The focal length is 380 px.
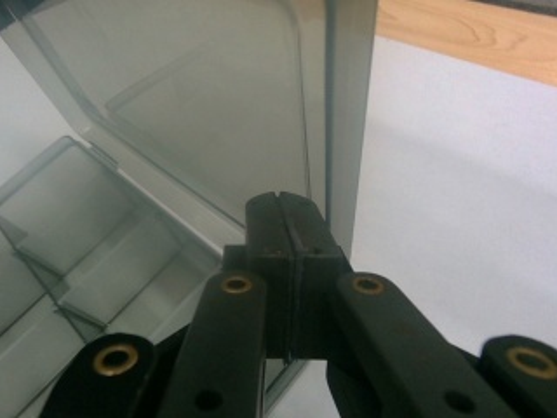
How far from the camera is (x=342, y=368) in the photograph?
0.242 ft

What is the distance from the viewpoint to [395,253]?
0.202 metres

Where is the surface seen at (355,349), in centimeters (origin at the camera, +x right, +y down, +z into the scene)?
(1.3, 2.3, 6.4)

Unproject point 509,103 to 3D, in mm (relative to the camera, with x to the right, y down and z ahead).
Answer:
(140, -64, 243)

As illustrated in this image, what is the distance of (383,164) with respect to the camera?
23.2 cm

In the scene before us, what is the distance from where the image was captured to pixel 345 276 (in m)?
0.078

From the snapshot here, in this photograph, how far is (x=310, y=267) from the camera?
79 mm

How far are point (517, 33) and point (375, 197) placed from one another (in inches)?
7.61

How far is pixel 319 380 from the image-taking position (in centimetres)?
17.3

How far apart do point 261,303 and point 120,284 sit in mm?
147

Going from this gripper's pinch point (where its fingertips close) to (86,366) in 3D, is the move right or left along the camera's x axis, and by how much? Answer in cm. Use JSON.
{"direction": "left", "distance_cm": 2.6}

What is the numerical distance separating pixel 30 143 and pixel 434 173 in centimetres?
30.3

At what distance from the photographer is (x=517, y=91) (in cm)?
24.8

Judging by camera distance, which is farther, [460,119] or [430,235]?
[460,119]

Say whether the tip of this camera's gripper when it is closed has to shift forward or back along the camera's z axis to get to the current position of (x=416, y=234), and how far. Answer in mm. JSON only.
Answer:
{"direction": "forward", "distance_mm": 93}

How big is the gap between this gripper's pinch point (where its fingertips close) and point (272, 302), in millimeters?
36

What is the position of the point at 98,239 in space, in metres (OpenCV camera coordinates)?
(-0.112, 0.019, 0.225)

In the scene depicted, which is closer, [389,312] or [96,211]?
[389,312]

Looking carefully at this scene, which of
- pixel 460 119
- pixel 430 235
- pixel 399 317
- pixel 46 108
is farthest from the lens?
pixel 46 108

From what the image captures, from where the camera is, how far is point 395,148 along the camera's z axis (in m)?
0.237

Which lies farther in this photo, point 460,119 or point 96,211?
point 460,119

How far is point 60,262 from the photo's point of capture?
0.211 metres

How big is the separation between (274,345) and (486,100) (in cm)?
23.3

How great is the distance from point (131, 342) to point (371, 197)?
0.596 ft

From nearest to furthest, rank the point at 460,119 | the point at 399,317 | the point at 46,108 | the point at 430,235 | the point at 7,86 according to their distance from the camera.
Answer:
the point at 399,317
the point at 430,235
the point at 460,119
the point at 46,108
the point at 7,86

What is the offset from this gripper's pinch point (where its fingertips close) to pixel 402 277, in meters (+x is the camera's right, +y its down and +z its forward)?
(0.063, 0.028, 0.081)

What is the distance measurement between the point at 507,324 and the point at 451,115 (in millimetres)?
129
